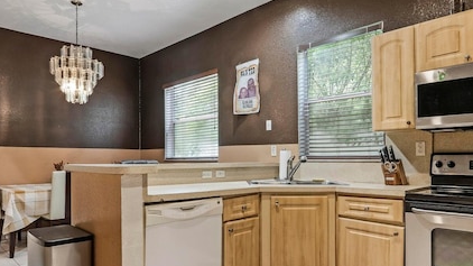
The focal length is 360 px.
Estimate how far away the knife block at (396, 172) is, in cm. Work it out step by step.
Opposite edges: (381, 163), (407, 184)
True size ≈ 26.2 cm
Size in pixels = √((407 − 381)² + (184 − 163)²) = 33 px
Depth = focal length × true size ÷ size in pixels = 360 × 26.2 ÷ 33 = 285.8 cm
